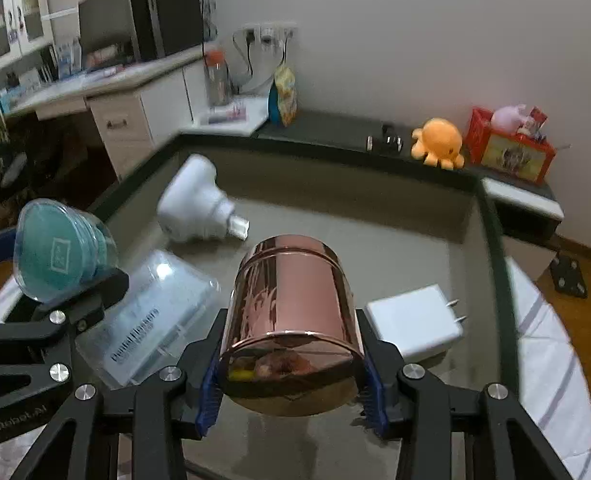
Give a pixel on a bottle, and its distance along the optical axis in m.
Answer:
(218, 77), 1.085 m

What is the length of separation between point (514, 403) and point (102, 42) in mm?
1753

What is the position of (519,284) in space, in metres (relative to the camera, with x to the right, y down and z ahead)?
(0.181, 0.035, 0.187)

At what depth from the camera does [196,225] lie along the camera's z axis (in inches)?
7.96

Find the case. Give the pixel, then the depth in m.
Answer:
(59, 250), 0.108 m

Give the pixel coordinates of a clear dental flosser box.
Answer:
[151,322]

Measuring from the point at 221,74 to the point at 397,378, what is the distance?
1.293 m

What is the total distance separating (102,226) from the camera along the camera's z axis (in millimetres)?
127

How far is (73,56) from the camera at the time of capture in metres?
1.225

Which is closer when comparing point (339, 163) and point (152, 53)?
point (339, 163)

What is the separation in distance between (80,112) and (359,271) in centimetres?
240.3

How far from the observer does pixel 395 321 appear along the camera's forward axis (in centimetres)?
14.9

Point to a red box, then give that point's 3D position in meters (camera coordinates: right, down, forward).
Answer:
[512, 144], at (0.755, -0.332, 0.790)

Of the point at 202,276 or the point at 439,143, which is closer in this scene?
the point at 202,276

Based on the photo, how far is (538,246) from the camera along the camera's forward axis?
31.78 inches

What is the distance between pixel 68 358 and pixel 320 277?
9.4cm

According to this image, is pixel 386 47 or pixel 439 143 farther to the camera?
pixel 386 47

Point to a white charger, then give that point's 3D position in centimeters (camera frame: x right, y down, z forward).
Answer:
(416, 325), at (6.6, 4.6, 14.7)

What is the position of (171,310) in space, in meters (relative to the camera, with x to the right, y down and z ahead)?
(-0.066, 0.038, 0.147)

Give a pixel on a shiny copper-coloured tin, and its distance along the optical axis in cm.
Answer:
(295, 322), 7.9 cm

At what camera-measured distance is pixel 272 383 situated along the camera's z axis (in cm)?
8.0

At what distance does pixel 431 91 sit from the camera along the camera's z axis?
96.8cm

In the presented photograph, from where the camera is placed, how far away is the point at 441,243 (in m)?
0.220
